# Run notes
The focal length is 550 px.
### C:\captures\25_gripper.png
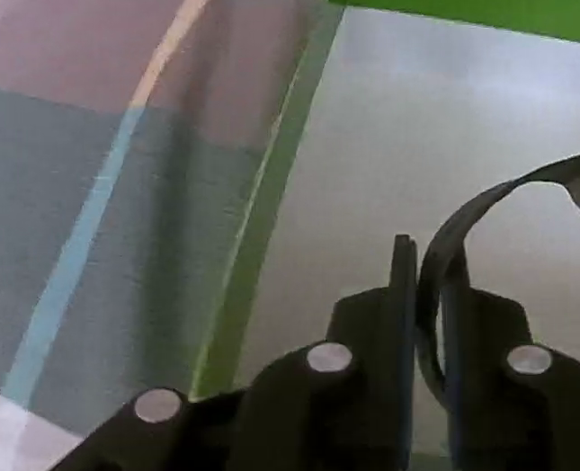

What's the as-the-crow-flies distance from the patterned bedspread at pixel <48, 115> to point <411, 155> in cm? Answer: 19.2 cm
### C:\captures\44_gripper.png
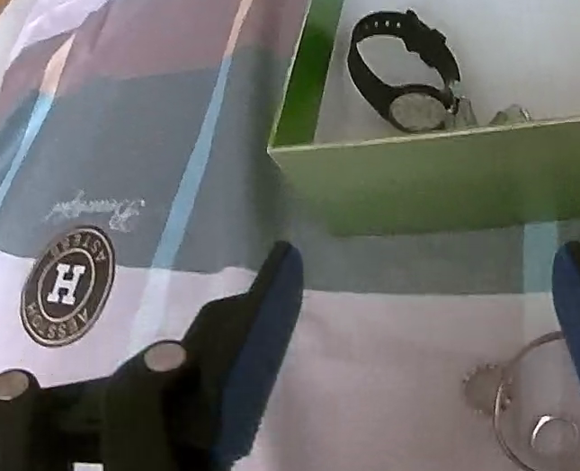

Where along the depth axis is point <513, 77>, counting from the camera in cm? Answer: 26.1 cm
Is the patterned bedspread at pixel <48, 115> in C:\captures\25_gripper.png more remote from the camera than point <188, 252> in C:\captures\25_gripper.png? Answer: yes
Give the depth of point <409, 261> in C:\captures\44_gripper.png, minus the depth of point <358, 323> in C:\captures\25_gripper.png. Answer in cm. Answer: 14.6 cm
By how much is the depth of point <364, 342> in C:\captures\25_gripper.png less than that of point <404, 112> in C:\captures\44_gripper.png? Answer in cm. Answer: 16.9 cm
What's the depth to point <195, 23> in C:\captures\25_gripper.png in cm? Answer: 29.5 cm
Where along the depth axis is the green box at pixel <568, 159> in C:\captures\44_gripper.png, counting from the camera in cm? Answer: 17.8 cm
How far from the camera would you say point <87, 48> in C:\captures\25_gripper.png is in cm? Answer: 29.9 cm
